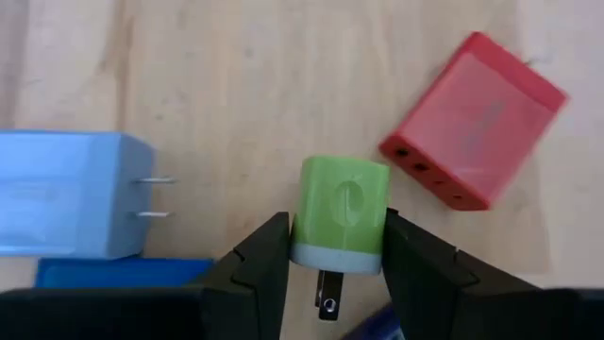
The red block seen at (462, 141) less wide than 1 inch?
Answer:
no
How far back from the lens is the red block seen at (462, 141), in inches? Write numbers in words.
Answer:
four inches
Estimate how far from the lens the charger seen at (76, 180) is. Use inches. Write numbers in words.
Answer:
four inches
